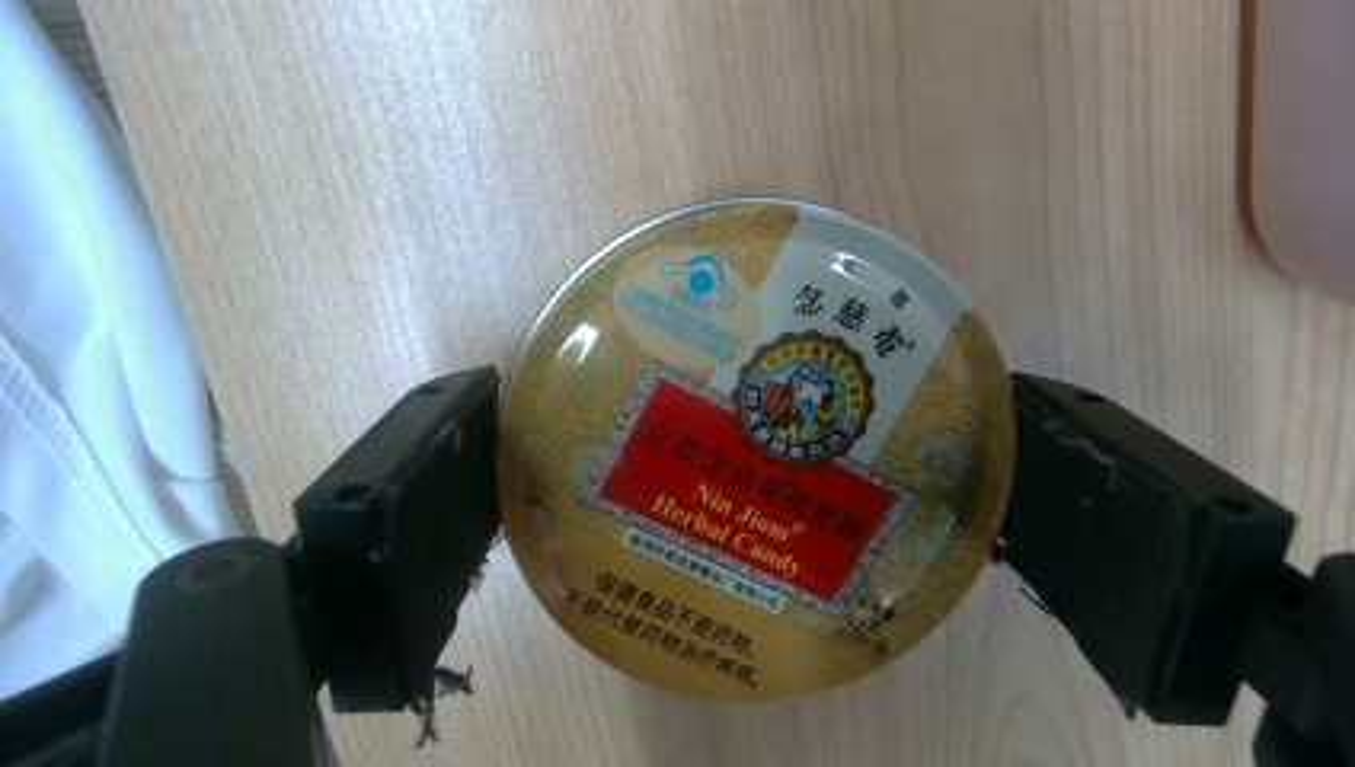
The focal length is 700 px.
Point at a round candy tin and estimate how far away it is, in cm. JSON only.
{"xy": [758, 423], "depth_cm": 8.2}
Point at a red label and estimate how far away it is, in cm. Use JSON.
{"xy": [787, 519], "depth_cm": 8.5}
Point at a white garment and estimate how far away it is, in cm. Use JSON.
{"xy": [110, 490], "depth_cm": 16.2}
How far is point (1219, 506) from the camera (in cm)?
6.5
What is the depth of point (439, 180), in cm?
10.6
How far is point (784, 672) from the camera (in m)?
0.089
